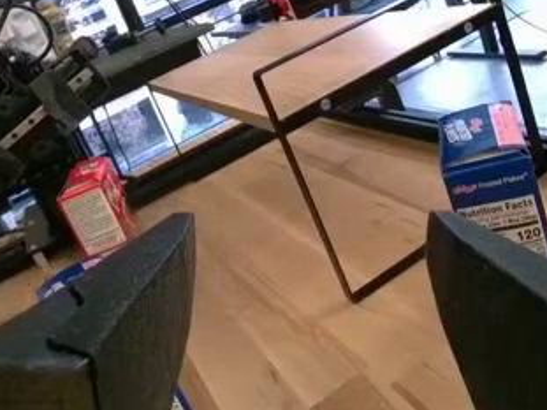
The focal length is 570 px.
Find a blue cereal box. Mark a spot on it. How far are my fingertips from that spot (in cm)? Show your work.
Where the fingertips would meet: pixel (320, 232), depth ≈ 10.9 cm
Blue cereal box: pixel (489, 176), depth ≈ 27.1 cm
Ahead = object depth - fingertip depth = 27.1 - 10.9 = 16.2 cm
Right of the fingertips ≈ 9.6 cm
Down from the fingertips ≈ 0.1 cm
Total distance = √(ahead² + right² + down²) = √(16.2² + 9.6² + 0.1²) = 18.8 cm
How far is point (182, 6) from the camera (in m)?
3.56
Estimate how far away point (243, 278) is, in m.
0.50
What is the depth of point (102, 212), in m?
0.50
